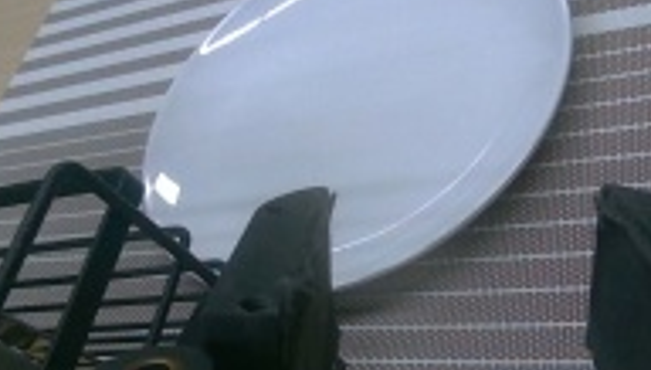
In this photo, of the point at <395, 130> and the point at <272, 72>, the more distant one is the point at <272, 72>.
The point at <361, 35> appears at a camera distance of 35.2 cm.
Judging by eye, the point at <384, 86> is 32.6 cm from the camera.
The range from the camera to the point at <435, 134> is 29.6 cm.
Along the camera's viewing axis, the point at <32, 66> is 50.7 cm out.
The point at <523, 344> lies at roughly 23.3 cm from the camera.
The vector from the point at <384, 86> to the point at <523, 344> has a length of 13.8 cm.
